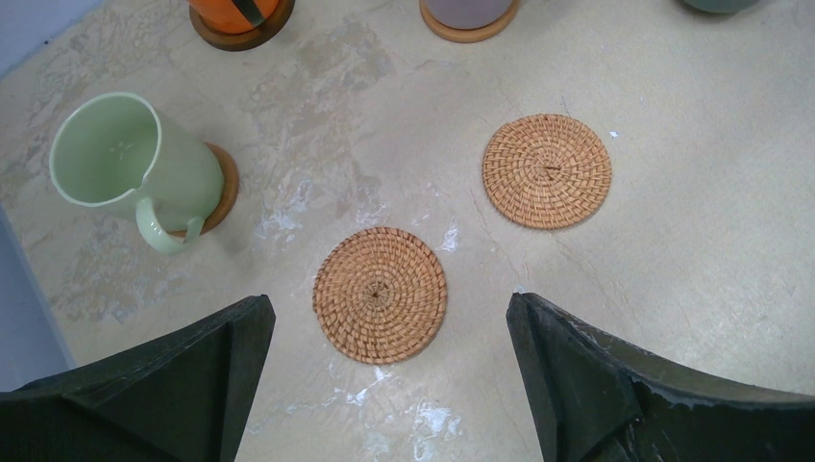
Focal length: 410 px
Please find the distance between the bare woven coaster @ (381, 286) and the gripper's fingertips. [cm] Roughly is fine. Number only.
18
